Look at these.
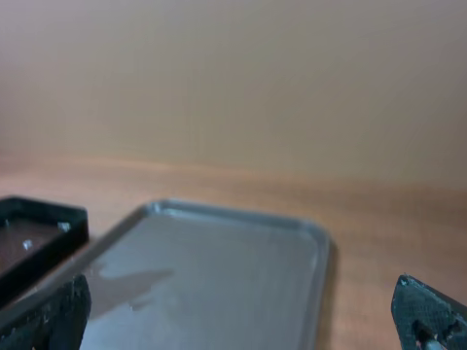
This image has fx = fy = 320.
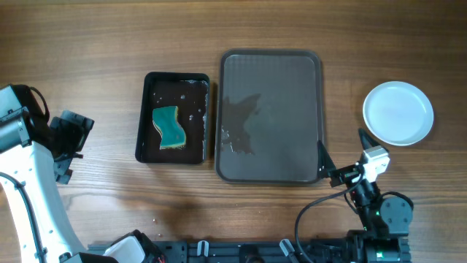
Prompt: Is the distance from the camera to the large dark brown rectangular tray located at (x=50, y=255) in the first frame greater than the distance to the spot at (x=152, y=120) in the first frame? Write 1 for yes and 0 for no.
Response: 0

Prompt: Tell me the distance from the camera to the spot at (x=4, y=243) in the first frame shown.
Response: The camera is 45.7 centimeters from the spot at (x=4, y=243) in the first frame shown.

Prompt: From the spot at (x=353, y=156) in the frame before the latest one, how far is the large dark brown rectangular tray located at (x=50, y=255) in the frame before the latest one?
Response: The distance is about 50.6 centimeters.

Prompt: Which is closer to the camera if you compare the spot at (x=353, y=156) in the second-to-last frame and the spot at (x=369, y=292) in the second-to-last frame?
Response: The closer one is the spot at (x=369, y=292) in the second-to-last frame.

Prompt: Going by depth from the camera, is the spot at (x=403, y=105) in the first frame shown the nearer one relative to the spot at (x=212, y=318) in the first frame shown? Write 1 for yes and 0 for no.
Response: 0

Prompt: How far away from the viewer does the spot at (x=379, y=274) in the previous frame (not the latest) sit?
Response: That's 36.7 centimeters.

